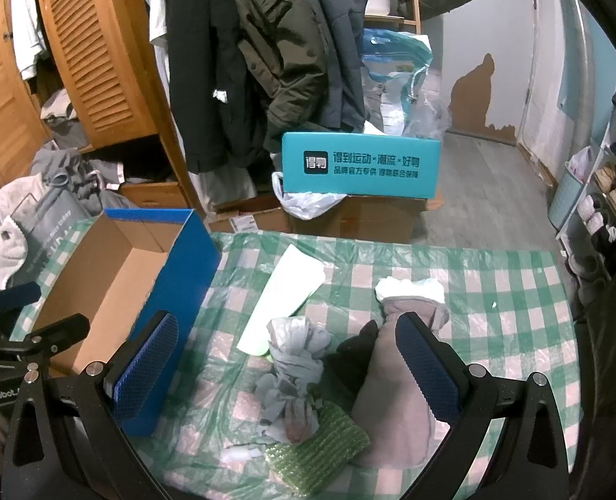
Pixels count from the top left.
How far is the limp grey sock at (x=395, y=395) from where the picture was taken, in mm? 237 mm.
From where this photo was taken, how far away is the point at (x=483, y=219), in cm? 90.6 cm.
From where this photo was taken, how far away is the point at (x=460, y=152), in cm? 122.2 cm.
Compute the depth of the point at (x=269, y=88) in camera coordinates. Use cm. 53.2 cm.
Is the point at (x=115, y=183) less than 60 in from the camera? Yes.
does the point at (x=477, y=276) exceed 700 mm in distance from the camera No.
